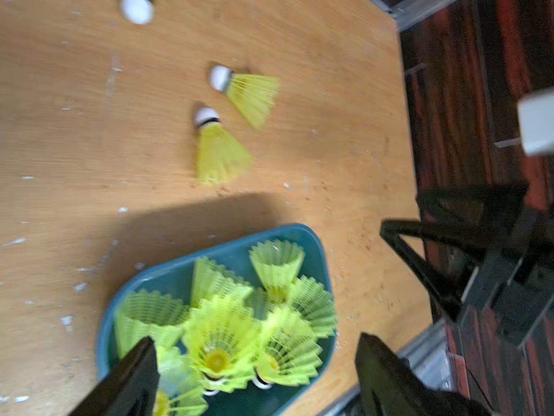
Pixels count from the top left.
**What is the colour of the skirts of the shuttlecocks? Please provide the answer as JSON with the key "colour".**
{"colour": "yellow"}

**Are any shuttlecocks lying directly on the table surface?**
Yes, there are.

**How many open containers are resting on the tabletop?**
There is one open container on the tabletop.

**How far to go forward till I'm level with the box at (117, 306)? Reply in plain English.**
About 0.078 m along the axis.

